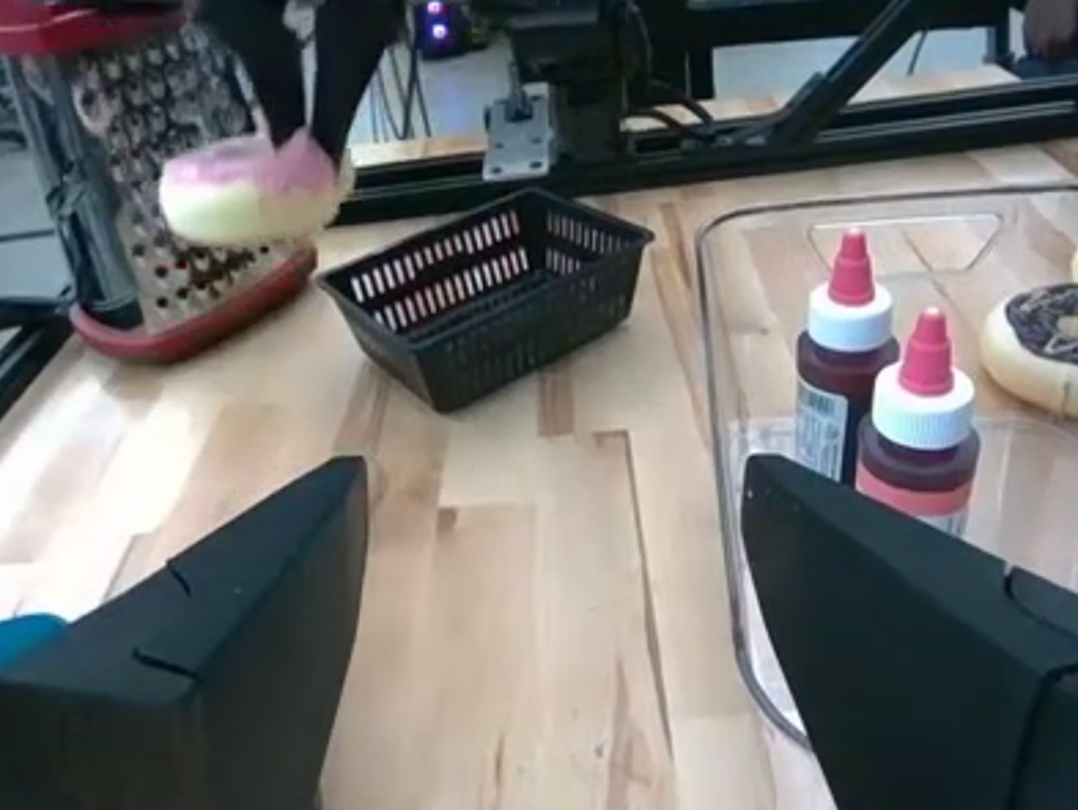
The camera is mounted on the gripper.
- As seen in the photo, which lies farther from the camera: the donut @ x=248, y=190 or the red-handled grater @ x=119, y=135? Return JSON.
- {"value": "red-handled grater"}
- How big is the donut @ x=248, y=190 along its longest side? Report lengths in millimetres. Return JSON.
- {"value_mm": 68}
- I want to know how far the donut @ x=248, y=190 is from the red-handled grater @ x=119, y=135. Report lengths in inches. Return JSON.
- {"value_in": 8.4}
